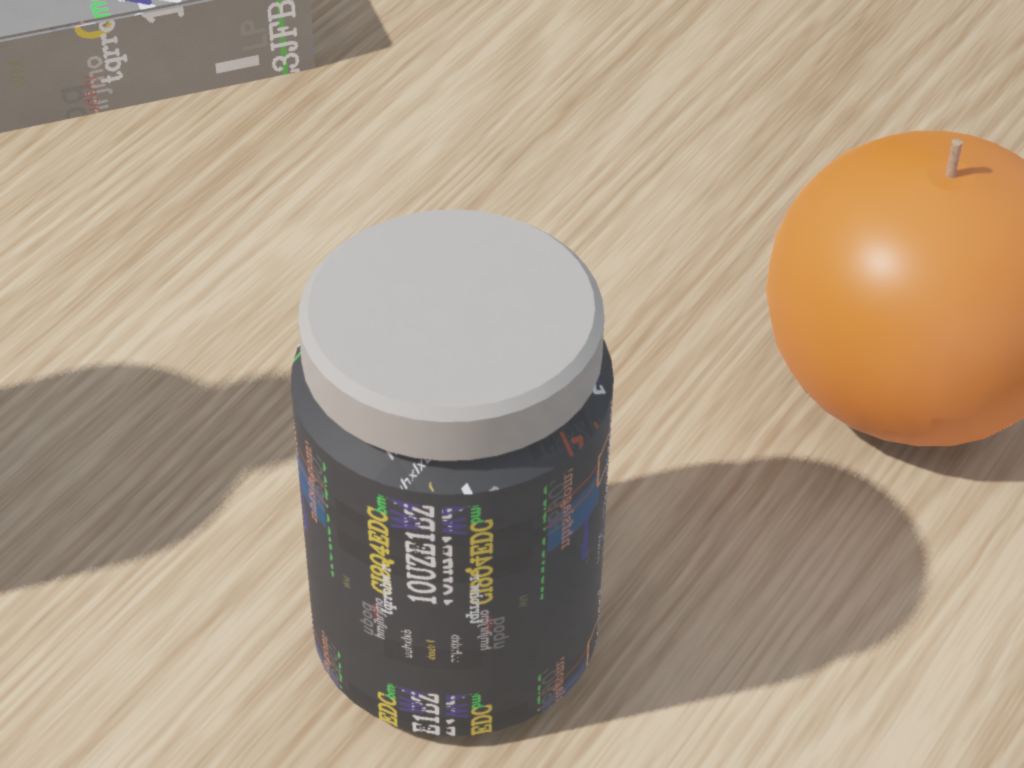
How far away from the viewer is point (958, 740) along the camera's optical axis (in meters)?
0.491

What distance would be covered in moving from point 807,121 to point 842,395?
0.148 meters

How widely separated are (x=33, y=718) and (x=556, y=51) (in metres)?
0.282

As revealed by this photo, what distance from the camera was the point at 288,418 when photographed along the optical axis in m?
0.559

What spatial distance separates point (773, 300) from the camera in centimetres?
53.6

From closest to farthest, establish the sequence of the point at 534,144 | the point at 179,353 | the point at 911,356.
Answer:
1. the point at 911,356
2. the point at 179,353
3. the point at 534,144

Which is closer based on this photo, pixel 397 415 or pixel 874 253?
pixel 397 415

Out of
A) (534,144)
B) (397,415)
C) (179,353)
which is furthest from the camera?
(534,144)

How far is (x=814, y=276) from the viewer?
0.518 metres

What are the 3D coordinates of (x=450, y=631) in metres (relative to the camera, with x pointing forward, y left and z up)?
(0.456, 0.013, -0.052)

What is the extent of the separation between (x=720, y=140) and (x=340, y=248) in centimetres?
22.3

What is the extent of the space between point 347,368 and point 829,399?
0.513ft

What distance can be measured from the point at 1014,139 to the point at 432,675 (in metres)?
0.278

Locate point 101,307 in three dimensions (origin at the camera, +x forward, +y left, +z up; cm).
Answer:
(58.8, 11.2, 2.1)

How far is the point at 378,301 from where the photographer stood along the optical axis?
0.434 m

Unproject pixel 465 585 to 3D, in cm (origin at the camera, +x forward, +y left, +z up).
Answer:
(44.5, 1.0, -4.2)

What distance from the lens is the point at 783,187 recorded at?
626 mm

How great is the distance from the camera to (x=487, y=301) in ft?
1.425

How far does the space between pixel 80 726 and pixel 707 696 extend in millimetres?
144

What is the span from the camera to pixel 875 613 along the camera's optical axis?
1.694ft

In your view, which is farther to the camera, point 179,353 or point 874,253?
point 179,353

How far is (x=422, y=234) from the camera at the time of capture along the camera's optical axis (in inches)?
17.65

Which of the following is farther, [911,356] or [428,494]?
[911,356]
